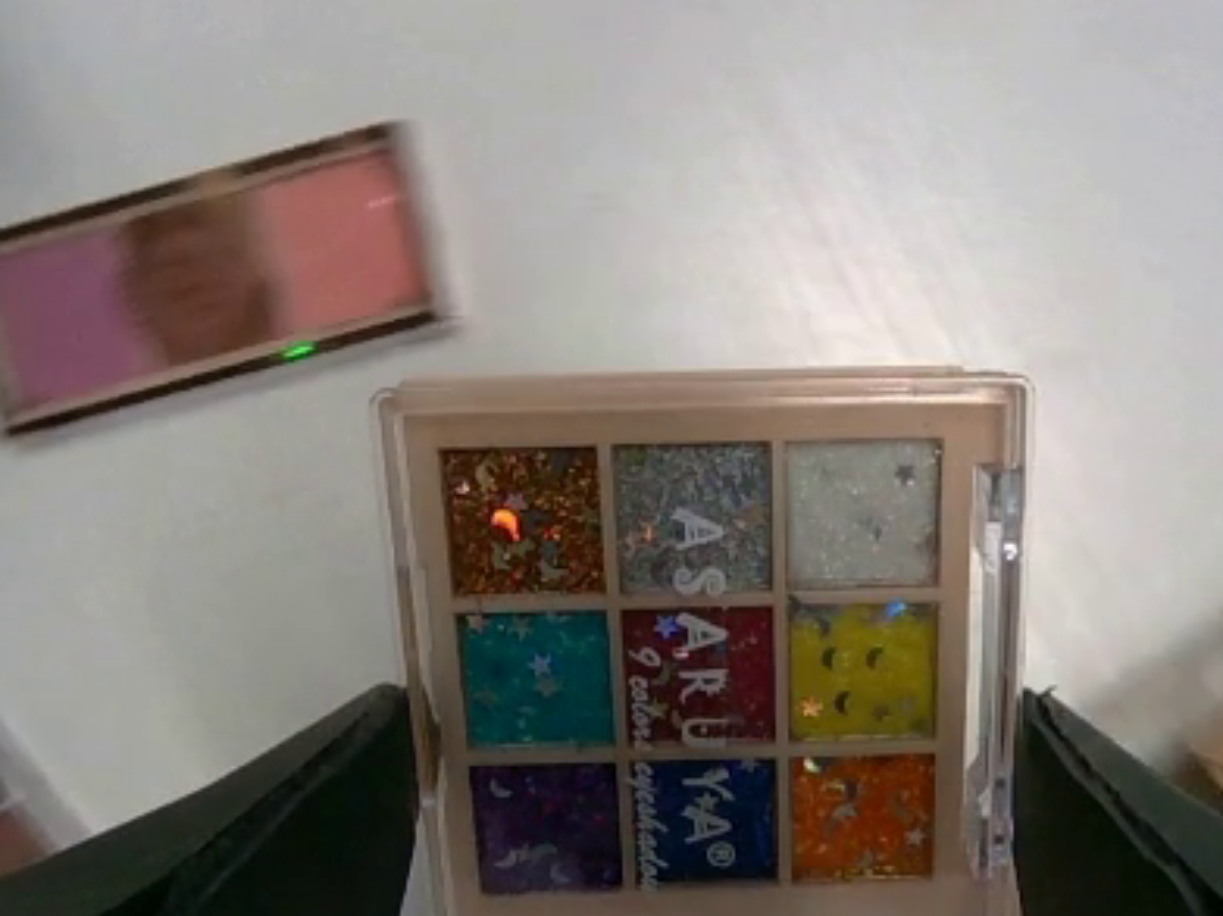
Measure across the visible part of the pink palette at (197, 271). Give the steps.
Physical span ≈ 4.5 cm
Edge pixels: (174, 182), (225, 376)
Apparent span = sqrt((225 - 174)^2 + (376 - 182)^2) = 201 px
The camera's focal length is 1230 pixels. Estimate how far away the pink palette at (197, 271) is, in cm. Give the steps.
Distance from the camera = focal length * physical span / apparent span = 1230 * 4.5 / 201 = 27.5 cm
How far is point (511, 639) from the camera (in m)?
0.139
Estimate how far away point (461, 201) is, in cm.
27.5
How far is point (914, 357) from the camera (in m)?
0.278
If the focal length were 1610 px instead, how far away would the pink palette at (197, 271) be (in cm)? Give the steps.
Distance from the camera = focal length * physical span / apparent span = 1610 * 4.5 / 201 = 36.0 cm
